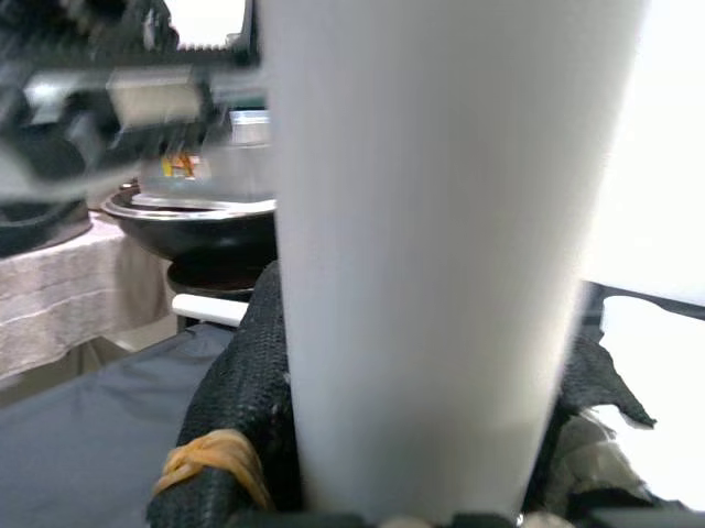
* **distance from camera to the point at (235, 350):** 2.6 in.
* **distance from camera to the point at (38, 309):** 29.2 in.
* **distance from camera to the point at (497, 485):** 2.6 in.
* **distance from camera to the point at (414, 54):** 1.8 in.
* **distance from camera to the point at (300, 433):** 2.5 in.
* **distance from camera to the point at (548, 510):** 2.6 in.
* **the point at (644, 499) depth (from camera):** 2.4 in.
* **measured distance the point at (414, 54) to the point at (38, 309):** 34.7 in.
